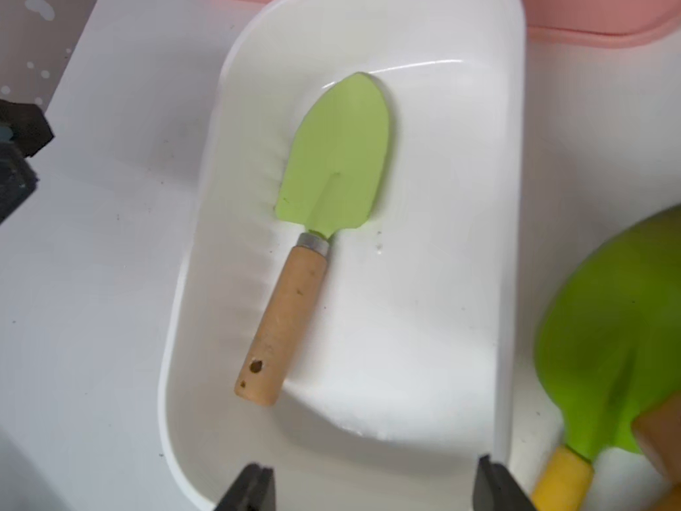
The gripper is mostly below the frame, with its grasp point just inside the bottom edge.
remaining TCP advance to the shovel located at (645, 321)? Say it as you would aloud. nine centimetres
Which way, and how far, should the hand shift sideways to be centered on the shovel located at (645, 321)? Say it as you would aloud. right by twelve centimetres
